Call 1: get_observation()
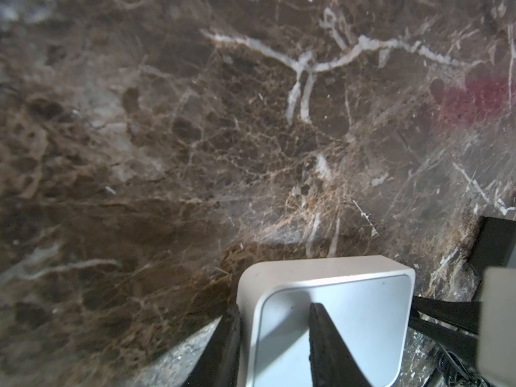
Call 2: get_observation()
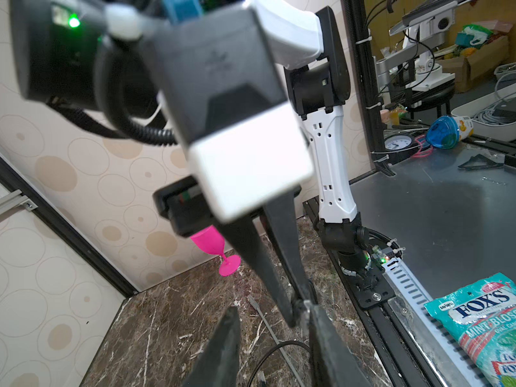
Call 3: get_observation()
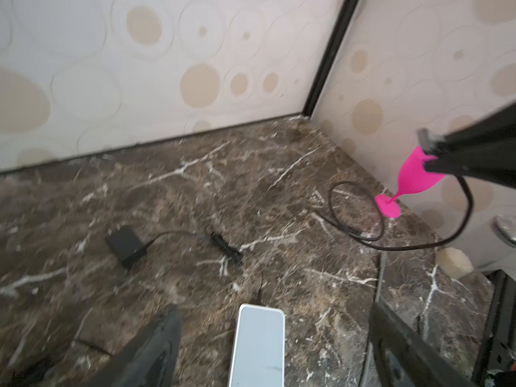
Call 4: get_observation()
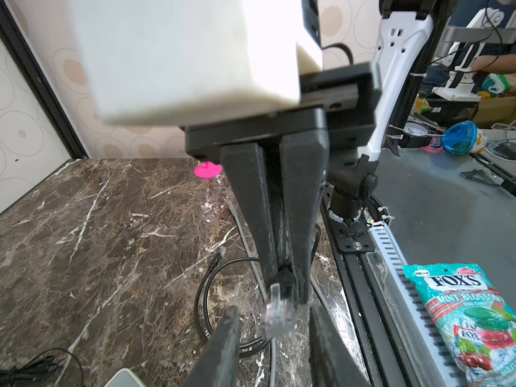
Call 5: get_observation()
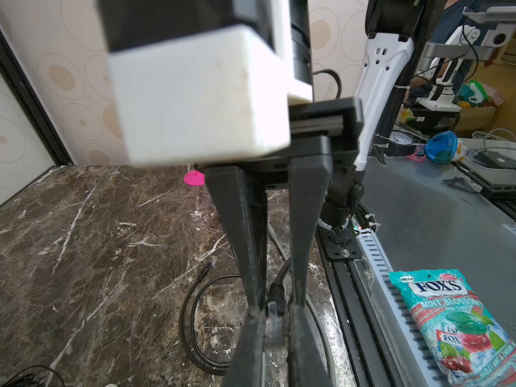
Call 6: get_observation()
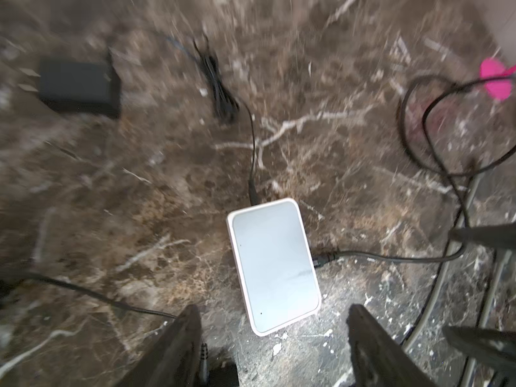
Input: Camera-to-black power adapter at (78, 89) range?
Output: about 18.7 centimetres
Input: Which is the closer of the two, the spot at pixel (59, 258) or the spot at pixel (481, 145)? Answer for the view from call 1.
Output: the spot at pixel (59, 258)
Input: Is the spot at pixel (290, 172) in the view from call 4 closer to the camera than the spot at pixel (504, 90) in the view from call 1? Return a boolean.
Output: true
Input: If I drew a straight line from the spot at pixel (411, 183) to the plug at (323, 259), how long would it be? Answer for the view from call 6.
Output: about 16.7 centimetres
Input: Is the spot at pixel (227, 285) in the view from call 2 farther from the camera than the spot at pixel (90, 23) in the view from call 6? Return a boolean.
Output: true
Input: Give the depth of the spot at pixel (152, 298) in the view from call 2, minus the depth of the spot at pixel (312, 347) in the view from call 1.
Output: 65.3 centimetres
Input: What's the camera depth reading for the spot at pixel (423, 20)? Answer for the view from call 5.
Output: about 28.5 centimetres
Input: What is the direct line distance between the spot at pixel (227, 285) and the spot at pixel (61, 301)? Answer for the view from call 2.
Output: about 48.5 centimetres
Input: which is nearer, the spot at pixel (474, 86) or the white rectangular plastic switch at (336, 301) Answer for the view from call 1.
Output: the white rectangular plastic switch at (336, 301)
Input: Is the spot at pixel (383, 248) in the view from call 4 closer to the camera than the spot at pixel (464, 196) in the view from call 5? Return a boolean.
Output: true
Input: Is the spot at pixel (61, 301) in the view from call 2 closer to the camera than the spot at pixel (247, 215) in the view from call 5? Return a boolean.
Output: false
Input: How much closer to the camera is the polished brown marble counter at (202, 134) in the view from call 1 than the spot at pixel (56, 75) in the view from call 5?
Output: 52.1 centimetres
